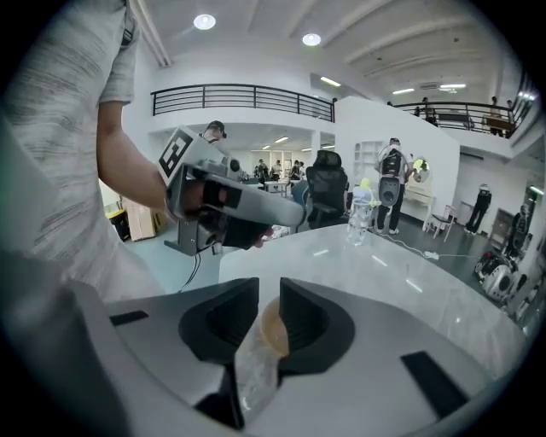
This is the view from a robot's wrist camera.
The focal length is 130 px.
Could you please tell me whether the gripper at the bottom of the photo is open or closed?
The gripper appears to be mostly closed, with its jaws around a pale, translucent object.
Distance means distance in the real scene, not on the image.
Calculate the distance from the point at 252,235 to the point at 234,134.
about 483.8 cm
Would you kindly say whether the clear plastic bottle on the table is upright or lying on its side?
Upright
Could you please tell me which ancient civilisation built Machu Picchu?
Machu Picchu was built by the Inca civilisation in the fifteenth century.
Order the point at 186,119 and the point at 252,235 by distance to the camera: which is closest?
the point at 252,235
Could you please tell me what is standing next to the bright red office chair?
The office chair is actually black, and a clear plastic bottle appears beside it in the view.
